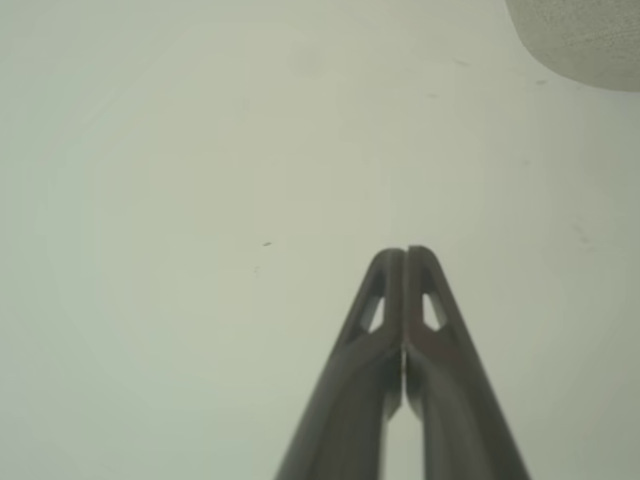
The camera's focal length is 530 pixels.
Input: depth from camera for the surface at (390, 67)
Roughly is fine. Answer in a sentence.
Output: The range from the camera to the surface at (390, 67) is 603mm.
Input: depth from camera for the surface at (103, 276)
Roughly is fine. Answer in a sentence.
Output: The range from the camera to the surface at (103, 276) is 676mm.
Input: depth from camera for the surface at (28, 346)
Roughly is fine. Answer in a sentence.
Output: The range from the camera to the surface at (28, 346) is 704mm.
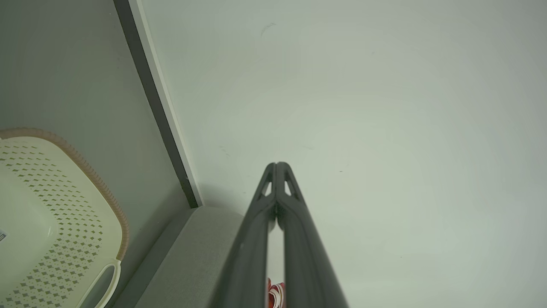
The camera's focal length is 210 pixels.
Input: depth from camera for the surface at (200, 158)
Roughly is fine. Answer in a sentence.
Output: The range from the camera to the surface at (200, 158) is 767mm.
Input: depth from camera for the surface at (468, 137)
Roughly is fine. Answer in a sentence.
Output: The range from the camera to the surface at (468, 137) is 514mm.
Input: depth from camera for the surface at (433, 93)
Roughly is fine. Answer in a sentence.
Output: The range from the camera to the surface at (433, 93) is 468mm.
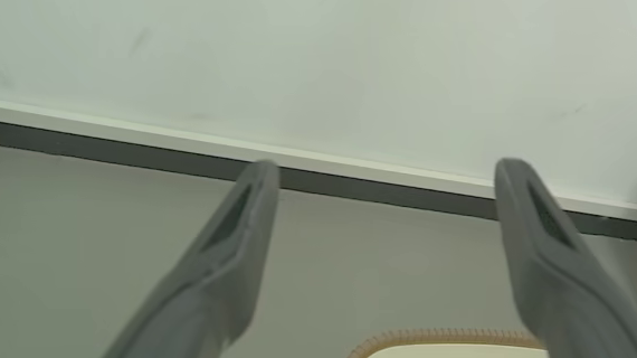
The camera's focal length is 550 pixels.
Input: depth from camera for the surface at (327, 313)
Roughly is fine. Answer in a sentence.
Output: The range from the camera to the surface at (327, 313) is 665mm.
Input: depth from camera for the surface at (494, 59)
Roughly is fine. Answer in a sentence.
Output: The range from the camera to the surface at (494, 59) is 684mm.
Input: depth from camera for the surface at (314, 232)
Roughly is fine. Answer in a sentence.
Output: The range from the camera to the surface at (314, 232) is 766mm.
